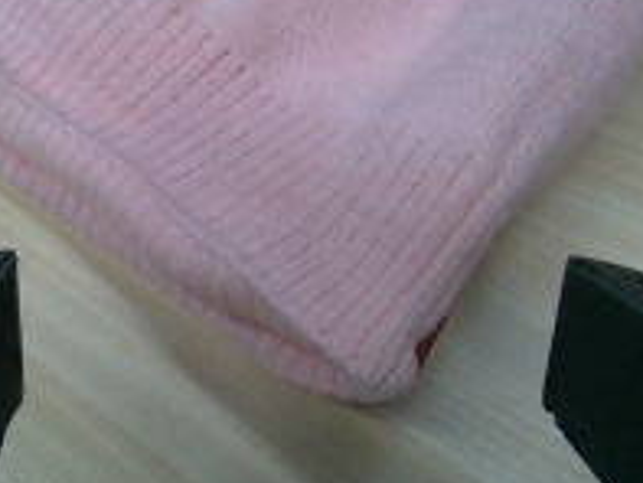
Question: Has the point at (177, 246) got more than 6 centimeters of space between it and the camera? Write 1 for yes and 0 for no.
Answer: 1

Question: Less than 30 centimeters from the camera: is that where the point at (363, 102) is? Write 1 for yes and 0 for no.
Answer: 1

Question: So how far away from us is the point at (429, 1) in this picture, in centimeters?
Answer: Estimated at 17.0 centimeters.

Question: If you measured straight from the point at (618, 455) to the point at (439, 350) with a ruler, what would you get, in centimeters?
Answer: Around 5.8 centimeters, point to point.

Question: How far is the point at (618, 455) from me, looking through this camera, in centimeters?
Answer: 8.9 centimeters from the camera.

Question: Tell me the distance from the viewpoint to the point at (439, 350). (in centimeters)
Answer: It's about 14.6 centimeters away.

